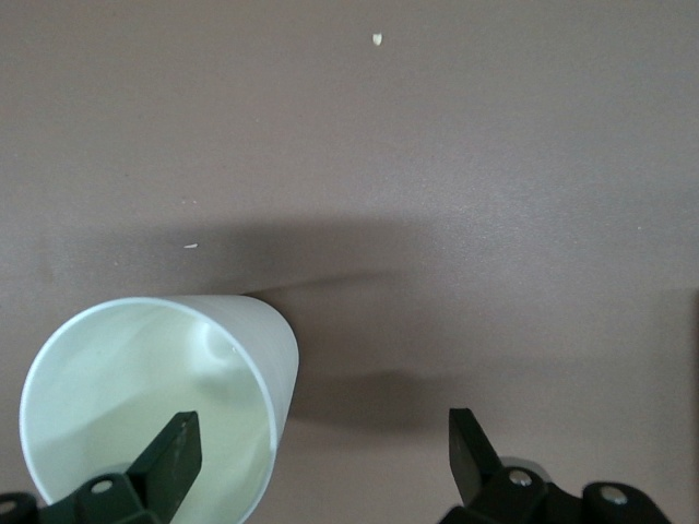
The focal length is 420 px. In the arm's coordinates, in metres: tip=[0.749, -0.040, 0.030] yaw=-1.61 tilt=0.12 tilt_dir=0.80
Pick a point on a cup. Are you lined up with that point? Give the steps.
Cup: pixel (129, 362)
Where the gripper would land: (334, 390)
Offset right in the picture: about -0.073 m
Offset up in the picture: about 0.023 m
Picture right, in the arm's axes = (cos(yaw), sin(yaw)) = (cos(-1.61), sin(-1.61)) = (-0.039, -0.999)
Picture up, in the arm's axes = (-sin(yaw), cos(yaw)) = (0.999, -0.039)
Move = offset right * picture right + offset up * picture up = -0.073 * (-0.039, -0.999) + 0.023 * (0.999, -0.039) = (0.026, 0.072) m
Goal = tip + move = (0.749, -0.040) + (0.026, 0.072) = (0.775, 0.032) m
Distance to move = sqrt(0.026^2 + 0.072^2) = 0.077 m
Lined up (within 0.02 m)? 0.077 >= 0.02, so no
